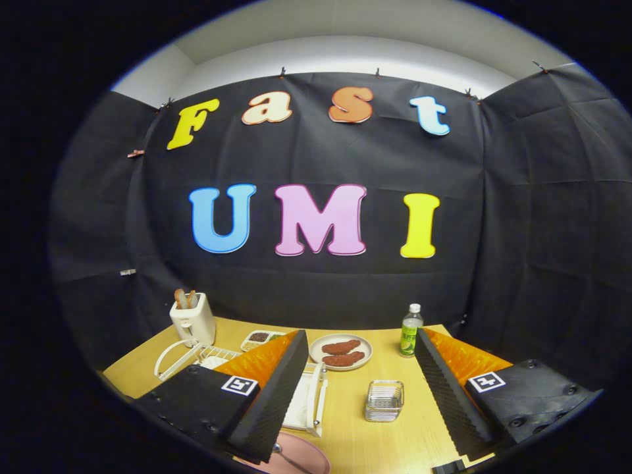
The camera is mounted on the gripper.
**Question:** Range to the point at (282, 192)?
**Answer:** Looks like 81.1 cm.

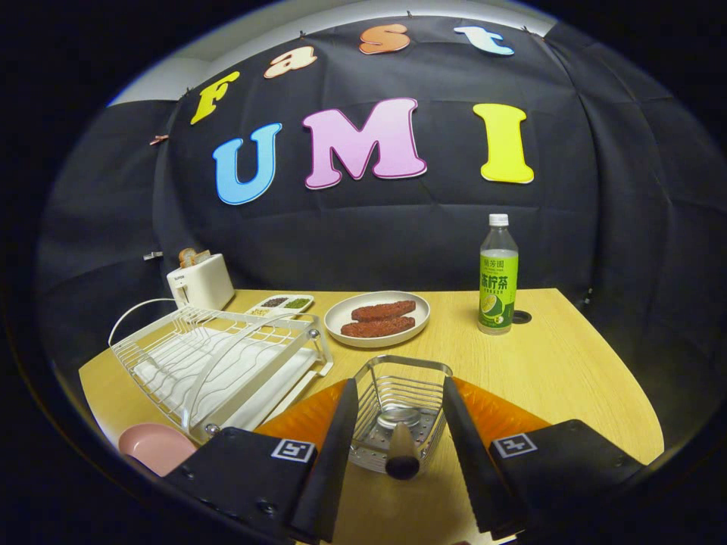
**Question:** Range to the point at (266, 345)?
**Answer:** Looks like 41.6 cm.

